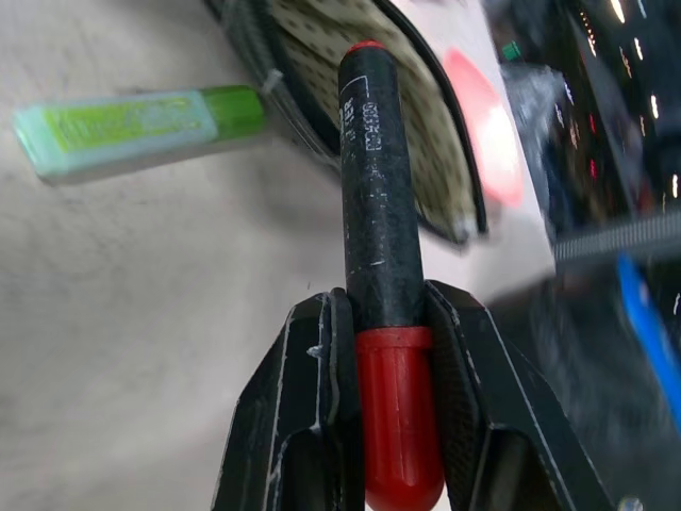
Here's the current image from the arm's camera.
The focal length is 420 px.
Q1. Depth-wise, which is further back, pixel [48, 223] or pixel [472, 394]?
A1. pixel [48, 223]

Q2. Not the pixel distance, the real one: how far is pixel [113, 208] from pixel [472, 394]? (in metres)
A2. 0.16m

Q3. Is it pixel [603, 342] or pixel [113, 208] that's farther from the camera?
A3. pixel [603, 342]

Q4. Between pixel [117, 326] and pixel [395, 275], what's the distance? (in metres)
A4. 0.12m

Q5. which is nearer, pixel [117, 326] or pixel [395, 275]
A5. pixel [395, 275]

